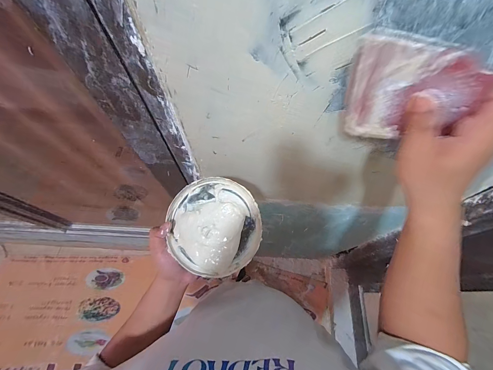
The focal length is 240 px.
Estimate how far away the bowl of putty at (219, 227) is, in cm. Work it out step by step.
Opposite edges: (213, 177), (213, 278)
Physical size ≈ 16.8 cm
Apparent size = 278 − 177 = 101 px
Depth = focal length × physical size / apparent size = 240 × 16.8 / 101 = 39.9 cm
